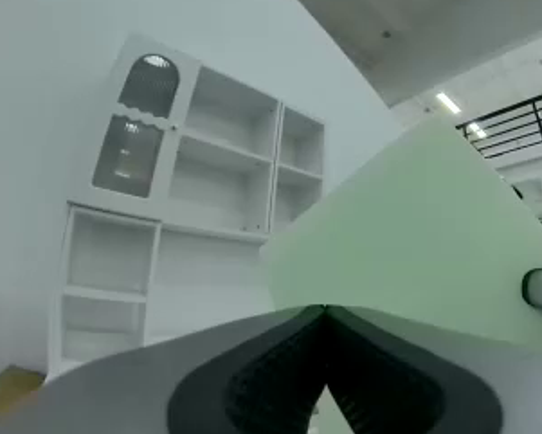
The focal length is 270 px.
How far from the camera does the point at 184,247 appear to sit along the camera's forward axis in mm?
1165

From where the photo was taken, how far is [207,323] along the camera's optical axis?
3.864 feet

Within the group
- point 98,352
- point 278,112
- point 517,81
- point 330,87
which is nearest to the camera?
point 98,352

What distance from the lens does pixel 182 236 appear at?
1.17 m

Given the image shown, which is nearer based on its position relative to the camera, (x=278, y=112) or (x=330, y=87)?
(x=278, y=112)

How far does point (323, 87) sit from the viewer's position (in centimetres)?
174.1

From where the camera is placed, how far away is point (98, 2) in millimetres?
1011

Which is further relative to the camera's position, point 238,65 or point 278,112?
point 238,65

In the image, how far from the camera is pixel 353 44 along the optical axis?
4871 millimetres

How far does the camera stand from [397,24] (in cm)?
435.5

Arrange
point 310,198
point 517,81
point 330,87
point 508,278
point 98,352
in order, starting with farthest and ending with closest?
point 517,81, point 330,87, point 310,198, point 98,352, point 508,278

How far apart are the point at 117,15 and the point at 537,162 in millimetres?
5098

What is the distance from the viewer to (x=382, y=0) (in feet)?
12.77

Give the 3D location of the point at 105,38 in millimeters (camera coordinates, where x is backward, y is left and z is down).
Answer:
(-1036, 804, -777)

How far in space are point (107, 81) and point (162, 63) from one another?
218 millimetres

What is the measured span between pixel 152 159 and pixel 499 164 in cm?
478.0

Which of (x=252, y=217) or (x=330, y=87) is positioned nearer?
(x=252, y=217)

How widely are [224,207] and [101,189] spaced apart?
0.56 m

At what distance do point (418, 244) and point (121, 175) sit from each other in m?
0.89

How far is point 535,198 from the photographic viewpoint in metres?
3.59

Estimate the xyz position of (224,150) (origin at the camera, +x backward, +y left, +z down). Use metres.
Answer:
(-1.070, 0.191, -0.261)

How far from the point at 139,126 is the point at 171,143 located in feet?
0.40

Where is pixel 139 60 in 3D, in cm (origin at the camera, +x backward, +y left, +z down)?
(-87.0, 50.0, -54.5)
